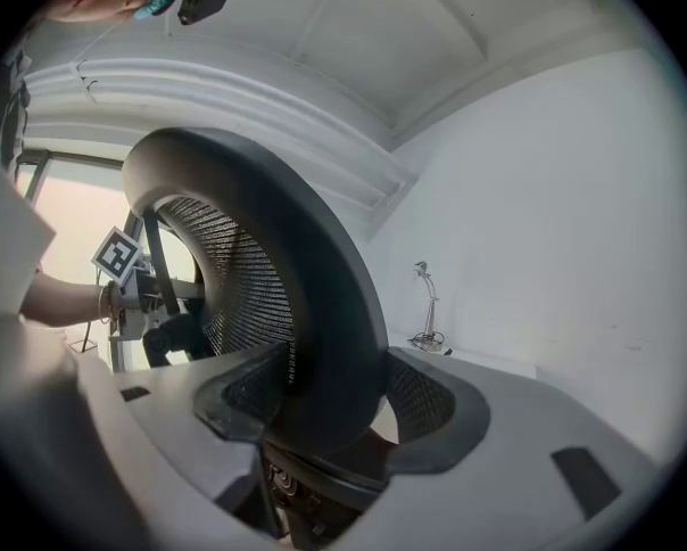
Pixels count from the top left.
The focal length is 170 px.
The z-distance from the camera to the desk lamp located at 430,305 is 798 mm.
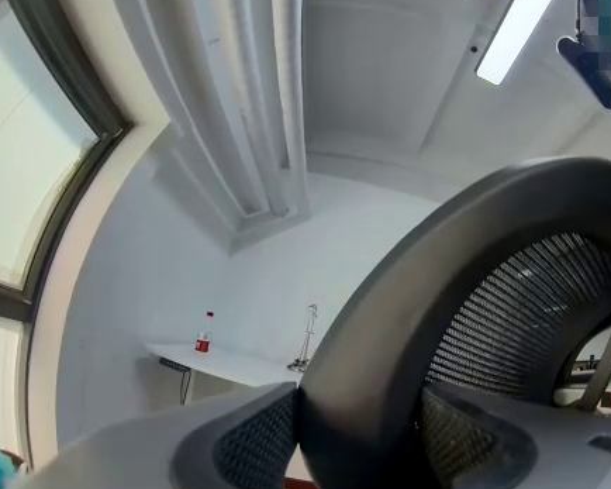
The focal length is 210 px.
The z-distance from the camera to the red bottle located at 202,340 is 935 mm.
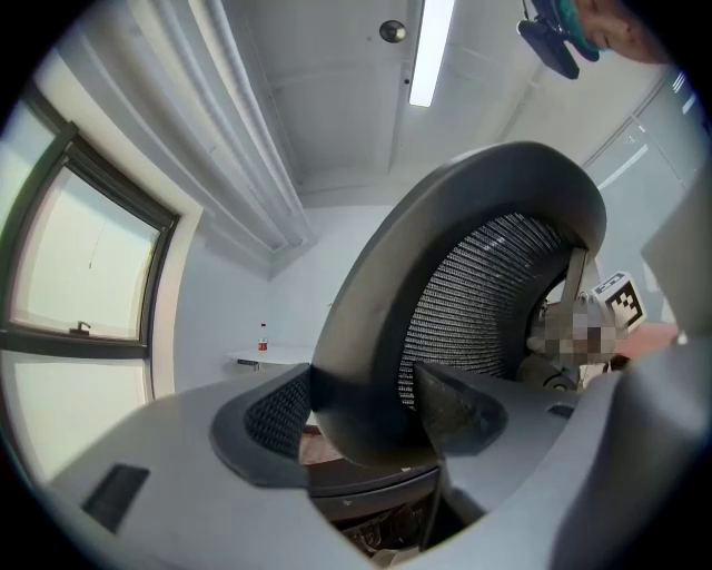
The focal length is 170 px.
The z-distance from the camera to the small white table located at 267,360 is 937 mm.
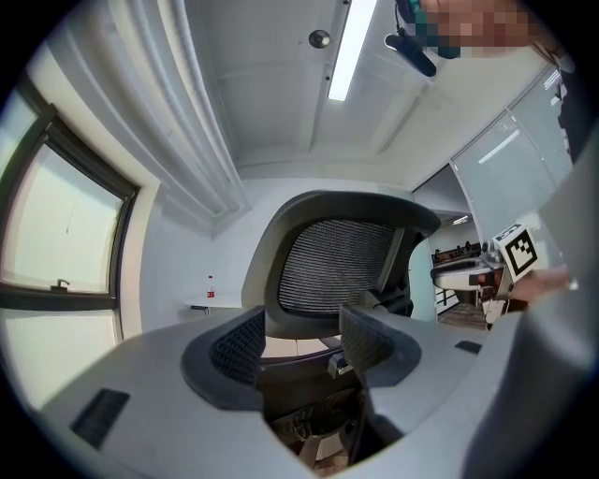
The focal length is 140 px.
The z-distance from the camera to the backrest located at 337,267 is 160 mm.
